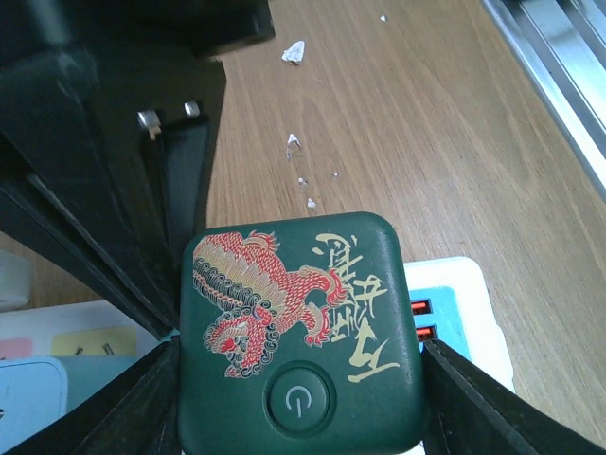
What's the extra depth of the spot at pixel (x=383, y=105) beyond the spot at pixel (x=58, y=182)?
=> approximately 13.3 centimeters
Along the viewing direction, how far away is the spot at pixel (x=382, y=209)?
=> approximately 19.0 centimeters
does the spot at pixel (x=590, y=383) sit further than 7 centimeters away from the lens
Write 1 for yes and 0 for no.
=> 1
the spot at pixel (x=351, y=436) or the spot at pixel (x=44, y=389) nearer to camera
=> the spot at pixel (x=351, y=436)
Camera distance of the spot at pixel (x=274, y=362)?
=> approximately 8.4 centimeters
